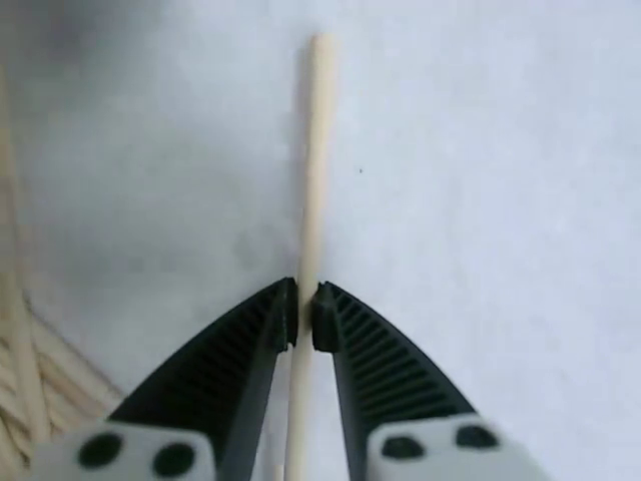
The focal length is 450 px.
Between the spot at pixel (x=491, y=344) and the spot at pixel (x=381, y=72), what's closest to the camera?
The spot at pixel (x=381, y=72), I think.
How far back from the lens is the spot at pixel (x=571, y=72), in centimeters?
Close to 10.4 cm.
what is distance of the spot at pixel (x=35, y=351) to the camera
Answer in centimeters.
About 13.3 cm.
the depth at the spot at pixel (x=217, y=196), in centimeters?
Around 11.7 cm.
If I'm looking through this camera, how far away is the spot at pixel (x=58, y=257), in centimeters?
Close to 12.4 cm.
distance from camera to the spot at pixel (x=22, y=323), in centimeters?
The spot at pixel (x=22, y=323) sits about 12.9 cm away.
